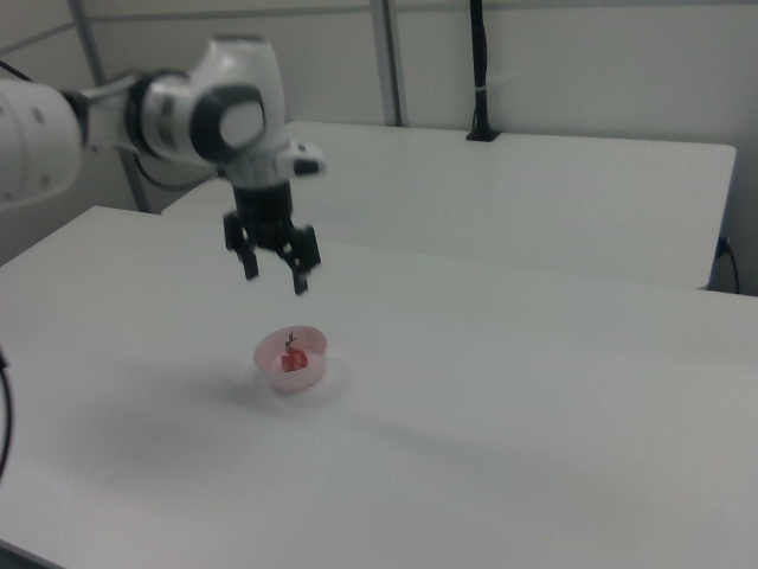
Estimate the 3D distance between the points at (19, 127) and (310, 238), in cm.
42.6
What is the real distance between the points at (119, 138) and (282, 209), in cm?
21.9
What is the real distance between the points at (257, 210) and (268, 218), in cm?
1.8
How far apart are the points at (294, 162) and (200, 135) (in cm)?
15.5
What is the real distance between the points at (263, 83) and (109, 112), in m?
0.18
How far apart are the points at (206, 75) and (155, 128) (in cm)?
8.2
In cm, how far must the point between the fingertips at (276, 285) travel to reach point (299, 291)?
5.1
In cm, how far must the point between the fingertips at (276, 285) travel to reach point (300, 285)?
5.5
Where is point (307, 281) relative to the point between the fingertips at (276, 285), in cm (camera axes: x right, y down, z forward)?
4.8, -0.5, -3.6
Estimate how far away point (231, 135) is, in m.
0.80
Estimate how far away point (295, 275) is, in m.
0.98
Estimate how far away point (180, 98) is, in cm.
78.3
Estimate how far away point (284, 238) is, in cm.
96.1
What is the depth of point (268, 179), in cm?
90.6
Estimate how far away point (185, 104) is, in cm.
77.8
